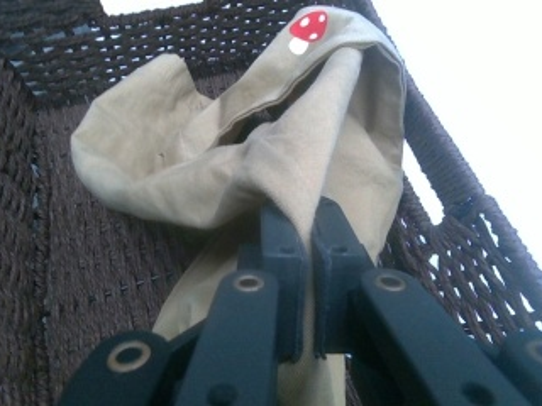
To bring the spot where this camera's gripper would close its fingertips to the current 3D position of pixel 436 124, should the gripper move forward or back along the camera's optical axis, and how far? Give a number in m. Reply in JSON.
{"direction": "forward", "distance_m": 0.092}

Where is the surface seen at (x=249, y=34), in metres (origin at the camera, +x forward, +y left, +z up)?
(0.330, 0.019, 0.152)

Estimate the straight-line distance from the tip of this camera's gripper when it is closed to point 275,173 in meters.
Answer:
0.020

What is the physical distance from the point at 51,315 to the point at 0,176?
0.325 feet

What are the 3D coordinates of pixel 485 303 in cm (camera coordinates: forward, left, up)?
(19.8, -11.4, -5.4)

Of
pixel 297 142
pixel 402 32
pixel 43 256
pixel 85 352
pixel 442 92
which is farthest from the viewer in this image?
pixel 402 32

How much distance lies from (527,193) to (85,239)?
1.207ft

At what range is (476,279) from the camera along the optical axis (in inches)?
7.87

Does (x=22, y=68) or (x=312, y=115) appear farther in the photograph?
(x=22, y=68)

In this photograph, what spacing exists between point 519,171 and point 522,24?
20.4 cm

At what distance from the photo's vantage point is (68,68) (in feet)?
0.973

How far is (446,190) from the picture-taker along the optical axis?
0.208 metres

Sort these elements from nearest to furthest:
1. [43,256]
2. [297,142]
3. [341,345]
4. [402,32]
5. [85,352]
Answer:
[341,345]
[297,142]
[85,352]
[43,256]
[402,32]

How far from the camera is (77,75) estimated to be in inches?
12.02

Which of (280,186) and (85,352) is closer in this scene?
(280,186)

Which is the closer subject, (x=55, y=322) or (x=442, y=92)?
(x=55, y=322)

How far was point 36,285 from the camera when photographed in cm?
24.9

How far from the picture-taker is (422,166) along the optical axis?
8.68 inches

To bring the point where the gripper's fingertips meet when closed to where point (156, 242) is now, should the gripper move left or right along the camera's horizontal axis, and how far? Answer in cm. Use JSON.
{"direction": "left", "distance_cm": 9.2}

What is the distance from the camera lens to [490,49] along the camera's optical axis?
39.9cm

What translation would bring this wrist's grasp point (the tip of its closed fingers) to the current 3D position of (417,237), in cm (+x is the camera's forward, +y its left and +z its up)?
(12.3, -8.8, -1.5)

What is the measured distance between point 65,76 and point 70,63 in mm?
15

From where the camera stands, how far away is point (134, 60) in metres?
0.314

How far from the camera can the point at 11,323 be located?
0.206m

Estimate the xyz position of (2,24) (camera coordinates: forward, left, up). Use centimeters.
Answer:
(24.9, 18.8, 12.5)

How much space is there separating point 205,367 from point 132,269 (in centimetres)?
23.3

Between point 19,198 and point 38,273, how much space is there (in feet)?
0.178
